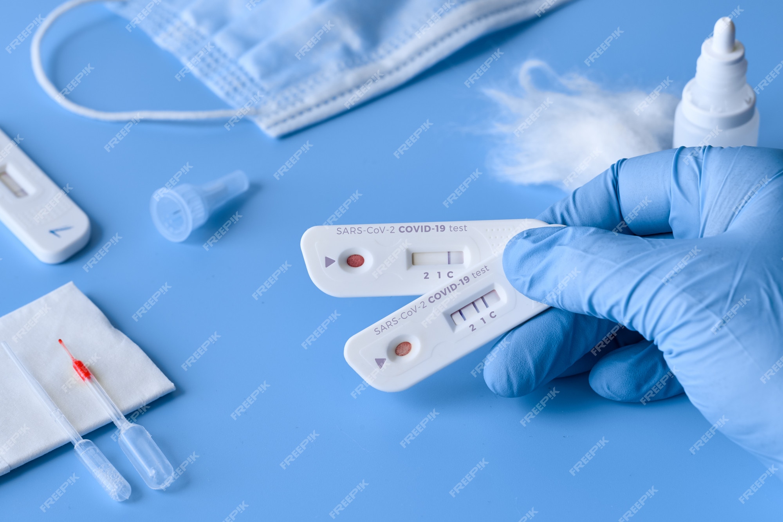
Would a 2 cm slot accommodate the plastic pipette located at (129, 433) widthwise? Answer yes or no. Yes.
The transparent plastic tube cap located at (192, 204): how long, in cm? 3.4 cm.
Tell me how wide the transparent plastic tube cap located at (192, 204) is. In cm, please. 1.5 cm.
width of the white dropper bottle, in cm? 2.2 cm.
